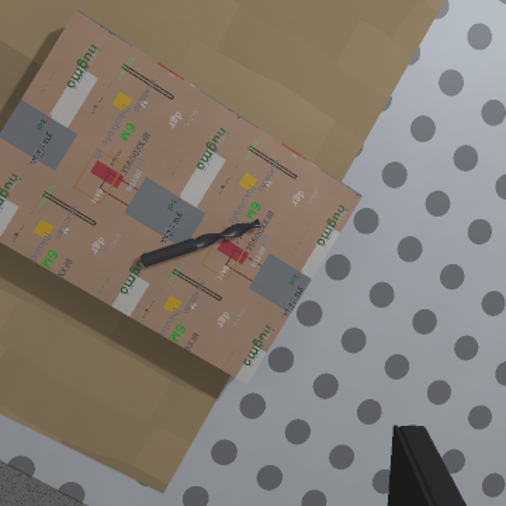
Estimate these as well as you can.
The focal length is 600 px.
For the fingers to point straight at the book, how much horizontal and vertical travel is needed (cm)?
5.1 left, then 0.7 up
What vertical correction in the tool frame aligns the tool tip with the surface at (x=301, y=30) (cm)?
10.4 up
teleop check: sideways distance from claw to the surface at (x=301, y=30) (cm)?
4.5 right
How far apart are the fingertips and the drill bit (cm)? Number only.
27.4
How much more forward travel do the fingers need to be level with the book (cm)? Number only.
28.1
